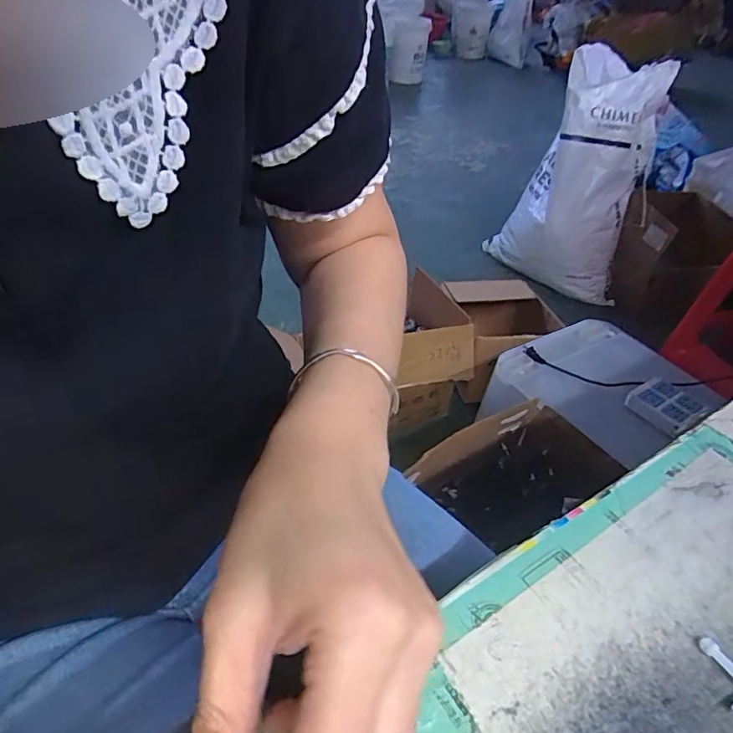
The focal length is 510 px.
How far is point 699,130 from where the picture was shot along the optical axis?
214.5 cm

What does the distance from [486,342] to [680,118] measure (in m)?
1.69

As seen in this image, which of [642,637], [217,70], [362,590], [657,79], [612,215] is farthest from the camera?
[612,215]

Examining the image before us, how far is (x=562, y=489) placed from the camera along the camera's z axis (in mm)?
698

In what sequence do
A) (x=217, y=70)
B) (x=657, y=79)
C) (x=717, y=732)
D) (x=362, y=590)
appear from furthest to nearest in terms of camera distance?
(x=657, y=79)
(x=717, y=732)
(x=217, y=70)
(x=362, y=590)

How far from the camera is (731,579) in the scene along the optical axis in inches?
9.72

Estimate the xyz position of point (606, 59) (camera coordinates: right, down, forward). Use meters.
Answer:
(0.727, -0.930, 1.552)

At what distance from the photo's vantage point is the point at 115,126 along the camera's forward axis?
0.532 ft

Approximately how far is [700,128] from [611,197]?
3.424 ft

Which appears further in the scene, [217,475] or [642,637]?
[217,475]

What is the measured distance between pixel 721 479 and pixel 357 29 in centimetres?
30.1

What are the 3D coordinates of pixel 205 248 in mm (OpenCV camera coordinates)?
(-65, -47, 205)

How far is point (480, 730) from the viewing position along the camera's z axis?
0.641 feet

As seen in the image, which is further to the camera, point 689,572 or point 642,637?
point 689,572

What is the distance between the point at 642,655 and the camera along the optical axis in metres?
0.22

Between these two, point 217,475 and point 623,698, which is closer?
point 623,698

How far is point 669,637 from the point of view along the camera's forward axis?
22.5cm

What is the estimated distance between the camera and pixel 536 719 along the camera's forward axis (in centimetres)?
19.9

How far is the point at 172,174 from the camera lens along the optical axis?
0.597 feet

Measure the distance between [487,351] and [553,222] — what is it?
63.2 cm

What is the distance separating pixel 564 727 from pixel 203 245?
23.5 cm

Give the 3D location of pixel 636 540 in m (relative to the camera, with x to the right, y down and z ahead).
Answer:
(0.137, 0.088, 0.259)

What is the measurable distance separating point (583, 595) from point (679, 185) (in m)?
2.26
